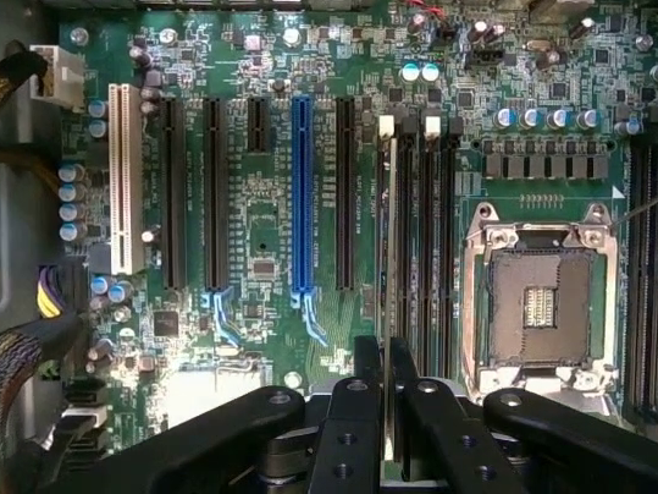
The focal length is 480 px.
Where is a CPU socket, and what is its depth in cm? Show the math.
Pixel: (540, 306)
Edges: (462, 305), (615, 307)
Size in the image = sqrt((615 - 462)**2 + (307 - 305)**2) = 153 px
Physical size ~ 7.7 cm
Depth = focal length * physical size / size in the image = 480 * 7.7 / 153 = 24.2 cm
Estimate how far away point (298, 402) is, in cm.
10.0
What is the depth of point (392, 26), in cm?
22.9
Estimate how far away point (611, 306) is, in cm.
23.5
